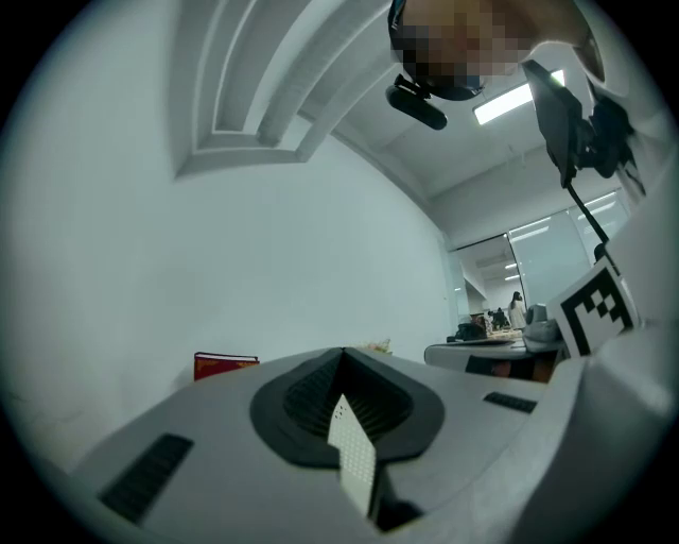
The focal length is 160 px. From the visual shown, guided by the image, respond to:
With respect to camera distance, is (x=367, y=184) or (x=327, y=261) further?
(x=367, y=184)

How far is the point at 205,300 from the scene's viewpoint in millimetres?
406

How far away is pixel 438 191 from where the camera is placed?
2436mm

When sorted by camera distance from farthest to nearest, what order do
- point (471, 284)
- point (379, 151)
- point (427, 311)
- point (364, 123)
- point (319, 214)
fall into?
point (471, 284)
point (379, 151)
point (364, 123)
point (427, 311)
point (319, 214)

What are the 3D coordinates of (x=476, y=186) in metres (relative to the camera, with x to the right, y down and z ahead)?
(2.336, -1.430, 2.045)

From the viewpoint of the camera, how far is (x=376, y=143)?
5.446 feet

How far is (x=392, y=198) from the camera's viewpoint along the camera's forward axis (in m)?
1.37

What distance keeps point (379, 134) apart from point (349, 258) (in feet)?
5.83

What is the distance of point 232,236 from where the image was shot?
0.50 meters

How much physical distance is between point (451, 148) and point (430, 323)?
7.891 feet

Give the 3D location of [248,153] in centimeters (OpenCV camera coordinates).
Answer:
(-43.1, -55.1, 59.4)

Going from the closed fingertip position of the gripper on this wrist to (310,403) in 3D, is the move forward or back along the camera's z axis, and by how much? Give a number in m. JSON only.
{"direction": "back", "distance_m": 0.039}

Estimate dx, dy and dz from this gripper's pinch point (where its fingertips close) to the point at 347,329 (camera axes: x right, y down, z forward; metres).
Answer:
(0.026, 0.225, 0.603)

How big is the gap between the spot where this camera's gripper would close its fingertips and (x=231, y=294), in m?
0.51

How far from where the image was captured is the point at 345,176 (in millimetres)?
1000

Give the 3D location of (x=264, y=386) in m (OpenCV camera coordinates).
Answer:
(-0.034, 0.053, 0.060)

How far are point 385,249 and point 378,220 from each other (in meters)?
0.22

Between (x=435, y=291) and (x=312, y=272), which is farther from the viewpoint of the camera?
(x=435, y=291)

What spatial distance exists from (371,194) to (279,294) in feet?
3.30

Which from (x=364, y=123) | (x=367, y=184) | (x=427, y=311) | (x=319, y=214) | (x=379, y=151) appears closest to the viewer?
(x=319, y=214)

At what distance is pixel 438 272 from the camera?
1683mm

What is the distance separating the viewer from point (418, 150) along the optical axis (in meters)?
1.83

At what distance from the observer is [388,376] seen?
7.0 centimetres

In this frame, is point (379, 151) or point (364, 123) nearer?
point (364, 123)

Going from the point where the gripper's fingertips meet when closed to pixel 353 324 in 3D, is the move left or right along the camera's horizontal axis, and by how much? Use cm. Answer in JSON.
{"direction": "right", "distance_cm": 5.8}

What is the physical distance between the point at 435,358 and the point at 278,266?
1.873 feet

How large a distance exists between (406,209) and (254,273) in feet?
5.09
